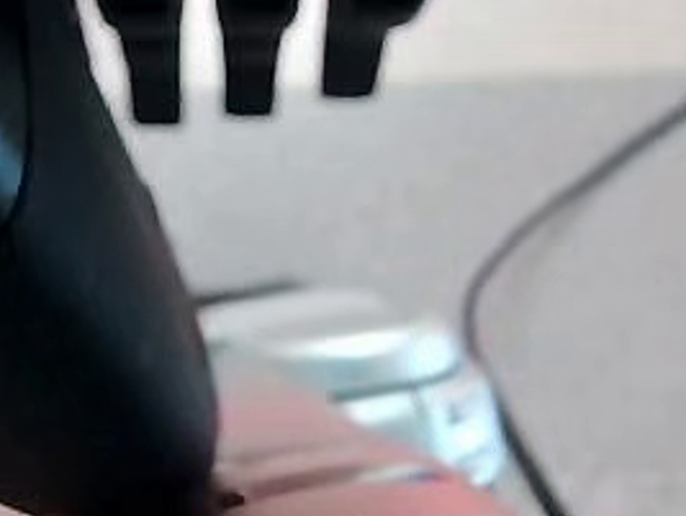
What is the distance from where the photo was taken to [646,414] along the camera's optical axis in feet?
2.299

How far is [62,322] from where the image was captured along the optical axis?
70 mm

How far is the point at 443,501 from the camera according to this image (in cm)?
13.3

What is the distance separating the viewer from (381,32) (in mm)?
101

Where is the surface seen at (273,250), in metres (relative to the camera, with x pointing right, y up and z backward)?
(-0.061, 0.007, -0.677)

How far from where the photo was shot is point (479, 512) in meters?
0.134

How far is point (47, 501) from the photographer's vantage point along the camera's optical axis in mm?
91

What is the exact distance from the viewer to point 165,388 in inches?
3.38

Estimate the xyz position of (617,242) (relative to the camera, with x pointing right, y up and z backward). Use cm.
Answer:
(22.5, 1.5, -73.2)

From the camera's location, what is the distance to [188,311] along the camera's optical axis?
0.095 metres

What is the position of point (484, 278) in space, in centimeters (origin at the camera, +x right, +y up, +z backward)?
(11.4, -1.7, -70.6)

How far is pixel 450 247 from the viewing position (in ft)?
2.323
